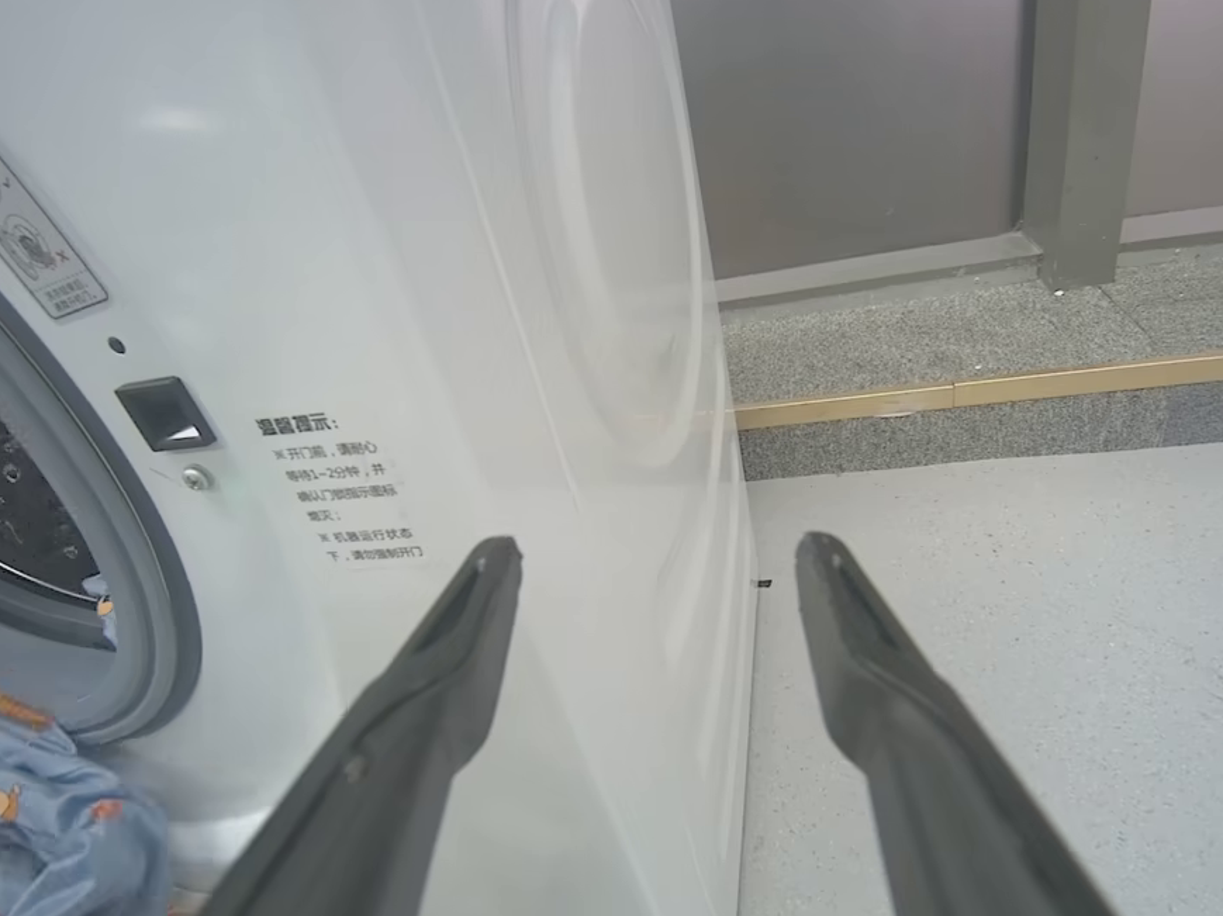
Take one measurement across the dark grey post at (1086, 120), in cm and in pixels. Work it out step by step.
Physical size ≈ 12.6 cm
Edge pixels: (1026, 119), (1134, 122)
Size in the image = √((1134 - 1026)² + (122 - 119)²) = 108 px
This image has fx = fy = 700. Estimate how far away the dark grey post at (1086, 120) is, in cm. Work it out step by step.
Depth = focal length × physical size / size in the image = 700 × 12.6 / 108 = 81.7 cm
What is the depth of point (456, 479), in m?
0.181
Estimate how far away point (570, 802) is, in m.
0.257
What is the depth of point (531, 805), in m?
0.259
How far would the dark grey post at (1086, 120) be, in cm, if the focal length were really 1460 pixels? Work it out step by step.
Depth = focal length × physical size / size in the image = 1460 × 12.6 / 108 = 170.3 cm
